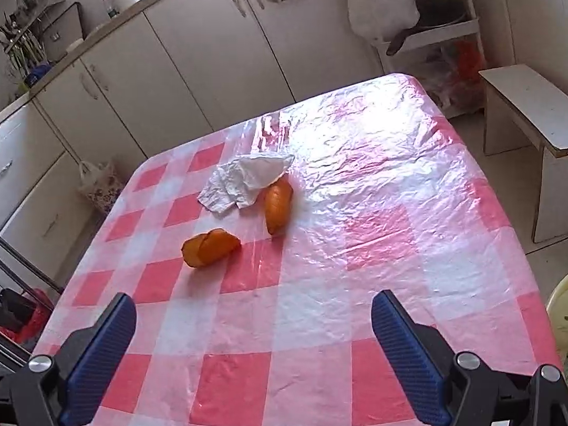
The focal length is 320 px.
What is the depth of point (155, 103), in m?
1.275
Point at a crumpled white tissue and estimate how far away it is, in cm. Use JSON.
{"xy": [246, 182], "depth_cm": 35.2}
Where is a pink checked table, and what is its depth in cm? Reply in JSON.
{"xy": [307, 321], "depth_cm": 21.4}
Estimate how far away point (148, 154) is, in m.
1.453
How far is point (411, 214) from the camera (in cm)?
23.8
